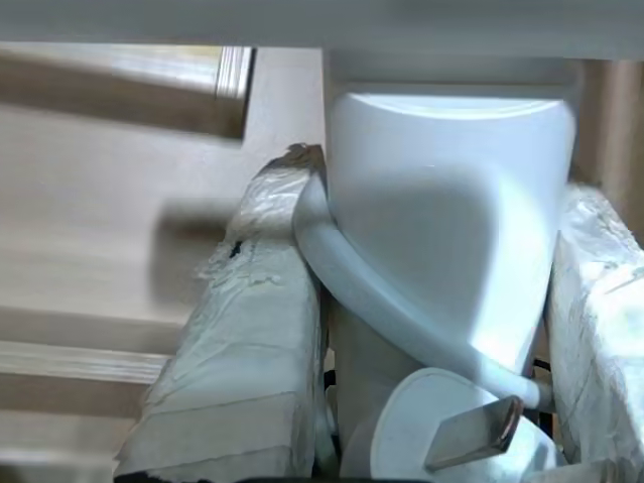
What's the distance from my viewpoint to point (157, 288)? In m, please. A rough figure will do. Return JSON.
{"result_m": 0.50}

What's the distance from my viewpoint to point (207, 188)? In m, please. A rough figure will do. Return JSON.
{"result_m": 0.51}

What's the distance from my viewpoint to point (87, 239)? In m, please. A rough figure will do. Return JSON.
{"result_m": 0.49}

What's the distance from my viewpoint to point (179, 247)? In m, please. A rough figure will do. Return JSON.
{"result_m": 0.50}

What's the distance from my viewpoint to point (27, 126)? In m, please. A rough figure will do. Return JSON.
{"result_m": 0.49}

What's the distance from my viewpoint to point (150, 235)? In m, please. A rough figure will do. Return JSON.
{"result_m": 0.50}

